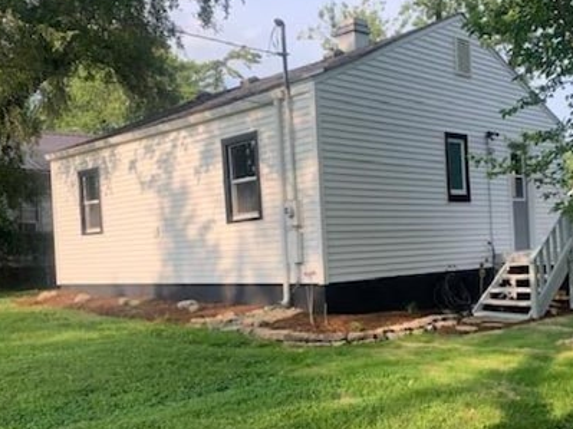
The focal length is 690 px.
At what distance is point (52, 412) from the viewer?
5.11 m

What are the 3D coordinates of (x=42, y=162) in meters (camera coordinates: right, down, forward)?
(-8.19, -1.71, 23.70)

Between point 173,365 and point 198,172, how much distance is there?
532 cm

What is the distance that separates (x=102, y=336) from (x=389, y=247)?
173 inches

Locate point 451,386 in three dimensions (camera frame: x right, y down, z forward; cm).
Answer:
(127, 133, 521)

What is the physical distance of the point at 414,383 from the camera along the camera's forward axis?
17.7 feet

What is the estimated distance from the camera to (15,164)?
1994 centimetres

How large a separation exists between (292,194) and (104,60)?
822 cm

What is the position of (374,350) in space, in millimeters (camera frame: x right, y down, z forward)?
(929, 1445, 7200)

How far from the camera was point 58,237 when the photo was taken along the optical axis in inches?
603

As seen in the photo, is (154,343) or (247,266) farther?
(247,266)

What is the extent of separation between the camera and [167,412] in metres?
4.90

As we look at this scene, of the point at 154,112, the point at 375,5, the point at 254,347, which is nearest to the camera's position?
the point at 254,347

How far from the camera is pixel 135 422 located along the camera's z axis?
183 inches

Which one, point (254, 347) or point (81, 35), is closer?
point (254, 347)

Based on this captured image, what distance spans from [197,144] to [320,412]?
753 cm

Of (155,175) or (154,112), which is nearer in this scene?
(155,175)

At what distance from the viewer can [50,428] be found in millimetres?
4678

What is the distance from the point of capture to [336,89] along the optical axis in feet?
32.8

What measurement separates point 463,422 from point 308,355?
9.82 ft

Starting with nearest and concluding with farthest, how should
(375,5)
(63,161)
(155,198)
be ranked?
(155,198)
(63,161)
(375,5)

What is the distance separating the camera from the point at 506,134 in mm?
13049

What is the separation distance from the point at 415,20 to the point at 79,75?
13.5 m
